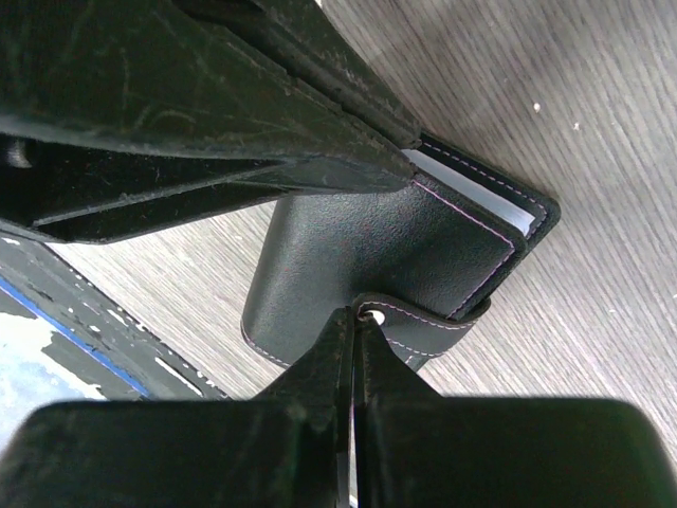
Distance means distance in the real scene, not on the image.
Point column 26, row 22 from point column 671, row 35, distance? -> 4.7in
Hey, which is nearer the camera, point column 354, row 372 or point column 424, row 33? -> point column 354, row 372
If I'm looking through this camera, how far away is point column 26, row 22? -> 1.4in
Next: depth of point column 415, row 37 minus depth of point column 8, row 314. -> -6.9in
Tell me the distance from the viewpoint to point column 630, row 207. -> 4.9in
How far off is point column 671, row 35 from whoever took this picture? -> 3.8in
